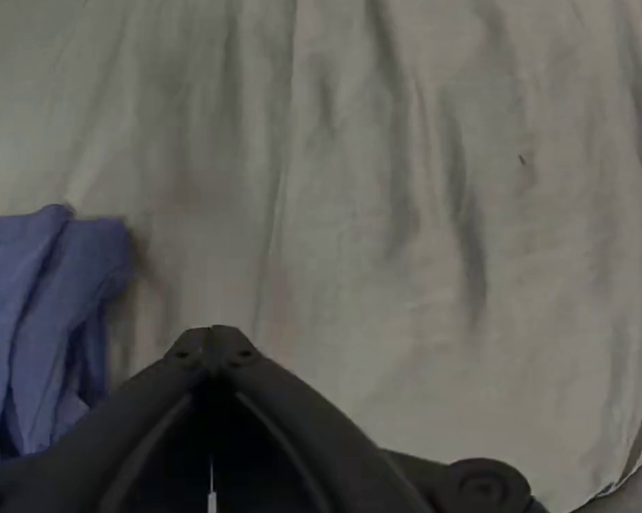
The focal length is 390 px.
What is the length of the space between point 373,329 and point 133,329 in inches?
4.75

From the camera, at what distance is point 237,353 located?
0.096 meters

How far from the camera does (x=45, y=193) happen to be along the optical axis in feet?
0.712

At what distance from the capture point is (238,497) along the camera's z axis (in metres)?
0.084

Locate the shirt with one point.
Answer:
[9,298]

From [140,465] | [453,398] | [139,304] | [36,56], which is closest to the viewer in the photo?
[140,465]

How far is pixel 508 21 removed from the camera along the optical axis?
0.220m

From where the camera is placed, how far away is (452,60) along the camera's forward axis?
8.50 inches

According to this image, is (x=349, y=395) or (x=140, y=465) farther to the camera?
(x=349, y=395)

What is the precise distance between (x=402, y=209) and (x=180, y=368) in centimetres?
14.0

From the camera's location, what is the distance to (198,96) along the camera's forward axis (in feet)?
0.741

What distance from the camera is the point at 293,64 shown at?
0.226 meters

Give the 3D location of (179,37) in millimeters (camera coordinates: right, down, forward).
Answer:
(-99, -162, 244)

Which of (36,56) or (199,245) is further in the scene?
(36,56)

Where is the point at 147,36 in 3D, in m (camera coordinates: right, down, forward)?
(-0.130, -0.172, 0.250)

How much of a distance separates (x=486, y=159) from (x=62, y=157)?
0.890 ft

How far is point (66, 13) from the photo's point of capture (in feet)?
0.916

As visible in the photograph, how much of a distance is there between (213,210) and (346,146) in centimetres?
8.0
